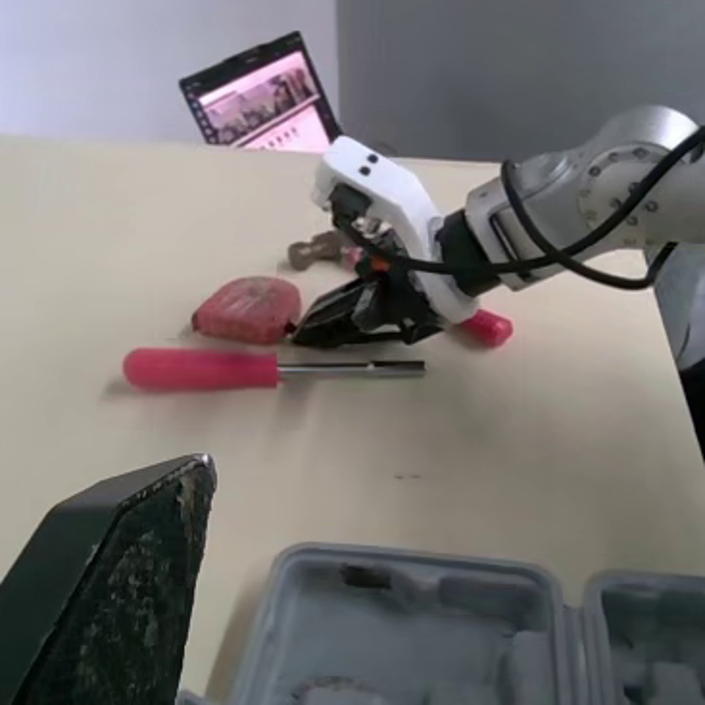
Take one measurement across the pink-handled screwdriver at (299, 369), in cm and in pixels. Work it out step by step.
Actual size ≈ 17.2 cm
Edge pixels: (123, 369), (423, 369)
Apparent size = 423 − 123 = 300 px
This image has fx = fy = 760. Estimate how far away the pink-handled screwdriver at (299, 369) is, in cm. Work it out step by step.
Depth = focal length × actual size / apparent size = 760 × 17.2 / 300 = 43.6 cm
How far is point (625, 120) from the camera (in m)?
0.355
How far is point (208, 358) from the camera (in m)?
0.435
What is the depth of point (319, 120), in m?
1.071
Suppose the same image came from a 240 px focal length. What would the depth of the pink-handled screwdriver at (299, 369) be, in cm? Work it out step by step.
Depth = focal length × actual size / apparent size = 240 × 17.2 / 300 = 13.8 cm
